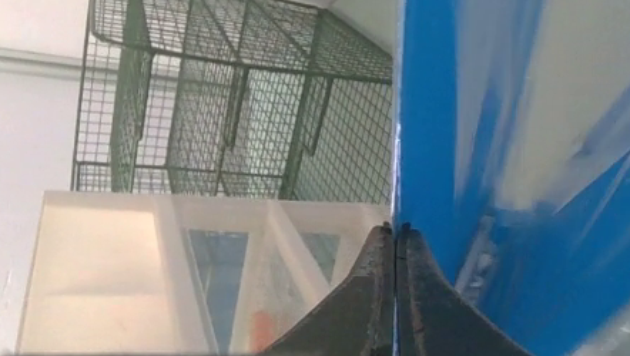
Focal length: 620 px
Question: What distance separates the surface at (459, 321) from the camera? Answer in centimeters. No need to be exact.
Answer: ~9 centimeters

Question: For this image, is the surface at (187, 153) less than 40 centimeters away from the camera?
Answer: no

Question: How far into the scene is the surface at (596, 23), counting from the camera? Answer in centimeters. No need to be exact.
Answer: ~32 centimeters

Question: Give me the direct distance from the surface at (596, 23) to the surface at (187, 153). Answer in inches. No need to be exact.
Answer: ~22 inches

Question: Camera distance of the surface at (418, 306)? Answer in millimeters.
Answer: ~92 millimeters

